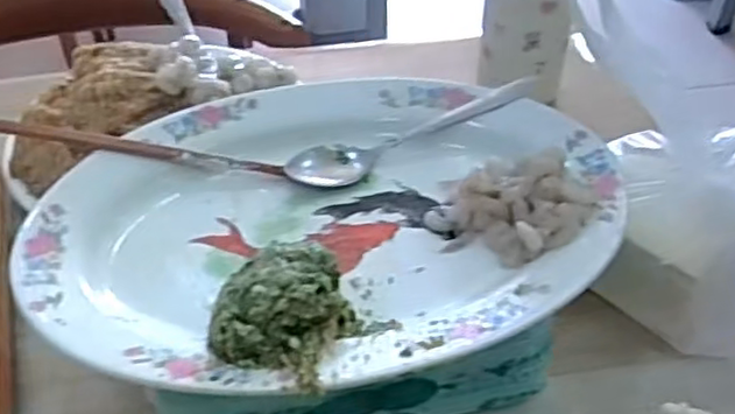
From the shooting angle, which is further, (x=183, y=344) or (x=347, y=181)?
(x=347, y=181)

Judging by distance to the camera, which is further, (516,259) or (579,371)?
(579,371)

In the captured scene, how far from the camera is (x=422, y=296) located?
0.429 metres

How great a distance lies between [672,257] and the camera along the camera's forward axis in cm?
50.8

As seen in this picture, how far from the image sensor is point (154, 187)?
0.487 meters

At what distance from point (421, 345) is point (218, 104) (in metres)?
0.241

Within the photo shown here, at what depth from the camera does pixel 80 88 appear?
23.07 inches

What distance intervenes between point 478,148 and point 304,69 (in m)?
0.482

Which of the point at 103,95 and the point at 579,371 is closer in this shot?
the point at 579,371

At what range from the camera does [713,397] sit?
1.619 feet

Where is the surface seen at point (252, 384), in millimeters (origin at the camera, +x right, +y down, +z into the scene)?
(-53, 82, 361)

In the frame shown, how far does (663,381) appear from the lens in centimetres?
50.5

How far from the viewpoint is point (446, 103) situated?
538 millimetres

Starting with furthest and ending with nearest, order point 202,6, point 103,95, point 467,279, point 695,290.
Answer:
point 202,6 > point 103,95 > point 695,290 > point 467,279

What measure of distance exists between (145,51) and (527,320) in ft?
1.268

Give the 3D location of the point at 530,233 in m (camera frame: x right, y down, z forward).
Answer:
(0.090, 0.015, 0.433)

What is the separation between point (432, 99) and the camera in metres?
0.542

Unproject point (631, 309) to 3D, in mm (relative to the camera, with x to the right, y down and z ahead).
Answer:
(173, 67, 515)

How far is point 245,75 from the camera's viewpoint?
2.079 feet

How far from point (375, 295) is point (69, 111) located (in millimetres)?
296

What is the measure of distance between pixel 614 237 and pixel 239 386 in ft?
0.705

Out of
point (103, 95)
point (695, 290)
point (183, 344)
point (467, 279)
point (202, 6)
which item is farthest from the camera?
point (202, 6)

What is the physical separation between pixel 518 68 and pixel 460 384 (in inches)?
12.51
